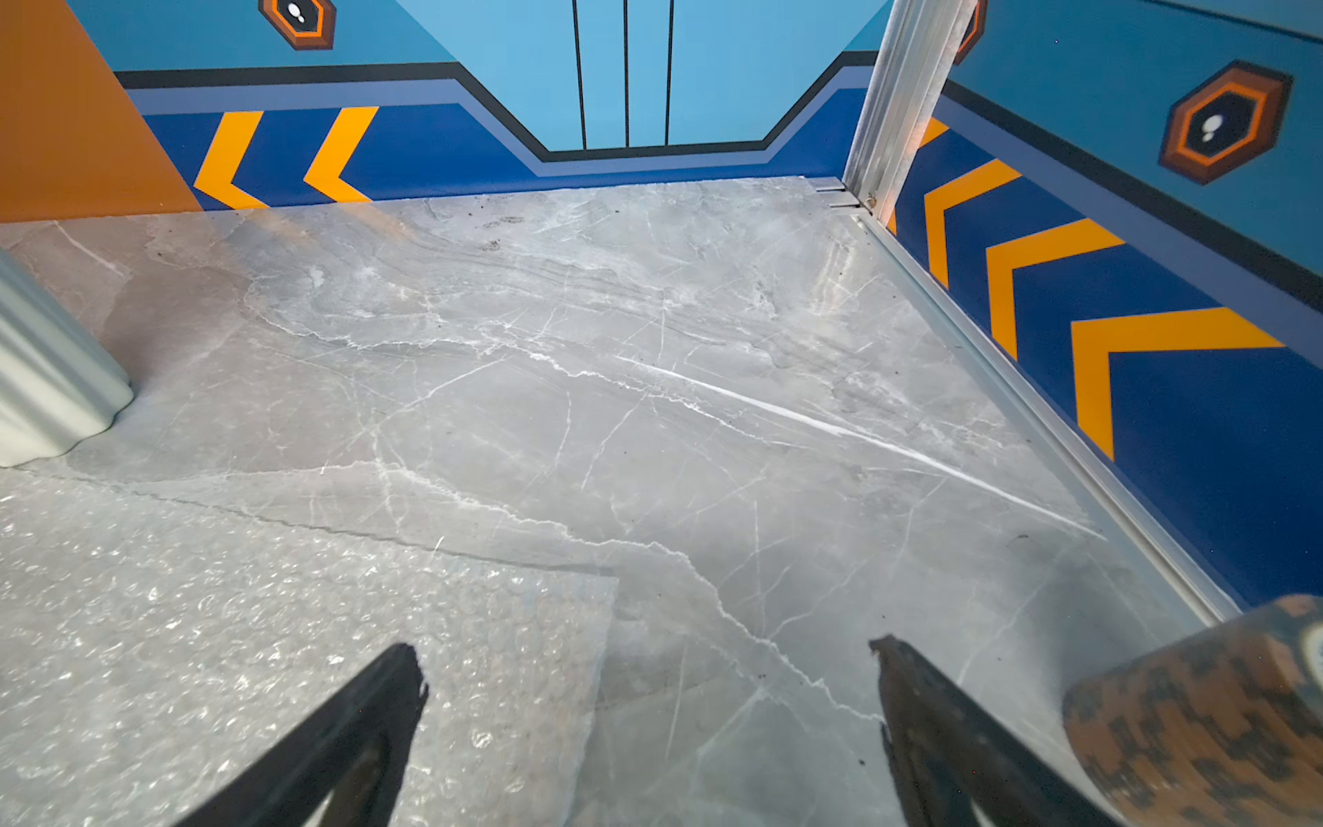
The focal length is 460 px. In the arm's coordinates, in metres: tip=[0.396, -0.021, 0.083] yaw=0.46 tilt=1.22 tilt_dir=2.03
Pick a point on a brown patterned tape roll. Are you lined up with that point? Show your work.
Brown patterned tape roll: pixel (1196, 728)
Where the gripper would land if lowered vertically: (646, 742)
Error right in the picture ≈ 0.137 m
Error up in the picture ≈ -0.002 m
Picture right, in the arm's axes = (cos(yaw), sin(yaw)) = (cos(0.46), sin(0.46)) = (0.896, 0.444)
Picture up, in the arm's axes = (-sin(yaw), cos(yaw)) = (-0.444, 0.896)
Move = error right · picture right + error up · picture up = 0.137 · (0.896, 0.444) + (-0.002) · (-0.444, 0.896) = (0.124, 0.059) m
Goal = tip + move = (0.396, -0.021) + (0.124, 0.059) = (0.520, 0.038) m
Distance to move = √(0.124² + 0.059²) = 0.137 m
Lined up (within 0.02 m)? 0.137 ≥ 0.02, so no
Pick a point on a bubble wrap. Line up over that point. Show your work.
Bubble wrap: pixel (190, 621)
Where the gripper would land if lowered vertically: (646, 742)
Error right in the picture ≈ -0.166 m
Error up in the picture ≈ 0.032 m
Picture right, in the arm's axes = (cos(yaw), sin(yaw)) = (cos(0.46), sin(0.46)) = (0.896, 0.444)
Picture up, in the arm's axes = (-sin(yaw), cos(yaw)) = (-0.444, 0.896)
Move = error right · picture right + error up · picture up = -0.166 · (0.896, 0.444) + 0.032 · (-0.444, 0.896) = (-0.163, -0.045) m
Goal = tip + move = (0.396, -0.021) + (-0.163, -0.045) = (0.233, -0.066) m
Distance to move = √((-0.163)² + (-0.045)²) = 0.169 m
Lined up to begin with (within 0.02 m)? 0.169 ≥ 0.02, so no
